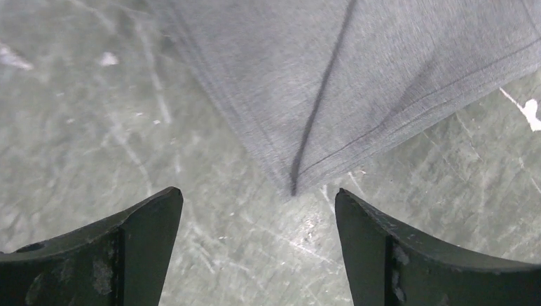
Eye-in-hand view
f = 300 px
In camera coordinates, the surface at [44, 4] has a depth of 0.236 m.
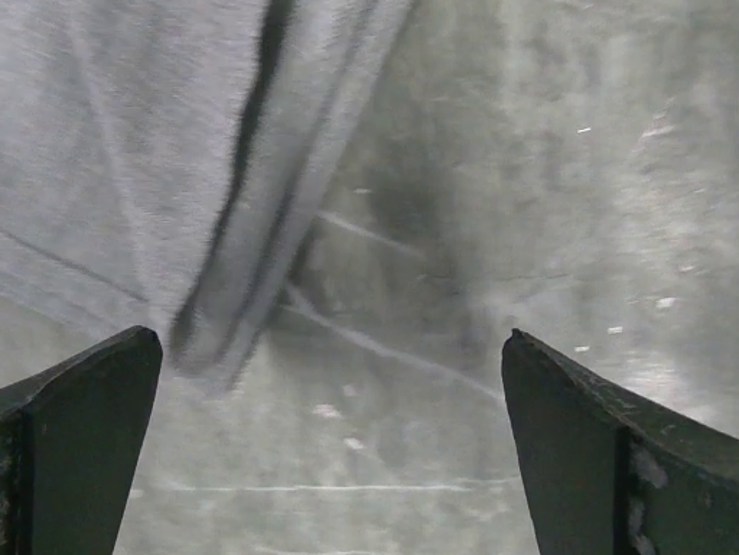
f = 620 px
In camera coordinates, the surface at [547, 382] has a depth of 0.114 m.
